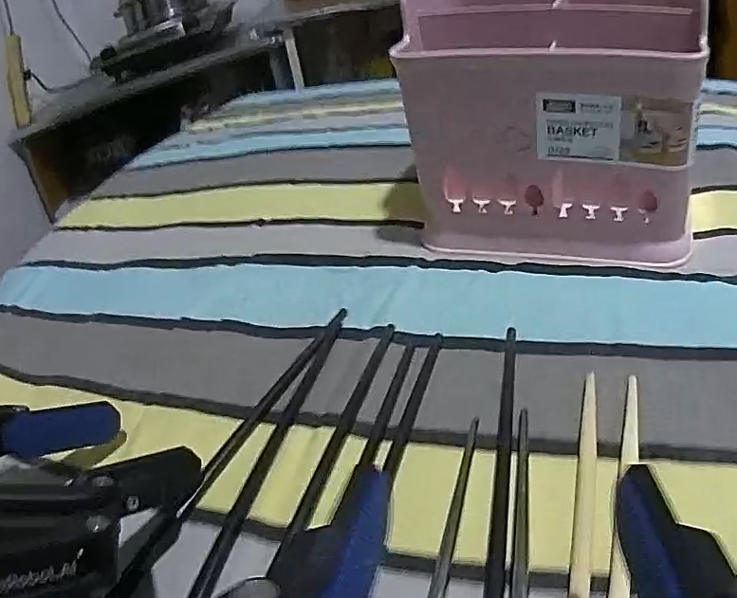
Distance from camera to the spot at pixel (241,4) minus distance to the spot at pixel (400,514): what is it?
[A] 135.0 cm [B] 439.6 cm [C] 243.6 cm [D] 793.2 cm

[A] 135.0 cm

Tell me which of the spot at pixel (598,408) and the spot at pixel (710,143) sits nearer to the lens.
[A] the spot at pixel (598,408) [B] the spot at pixel (710,143)

[A] the spot at pixel (598,408)

Quick one: depth of the spot at pixel (735,315)?
[A] 21.6 cm [B] 5.3 cm [C] 10.7 cm

[A] 21.6 cm

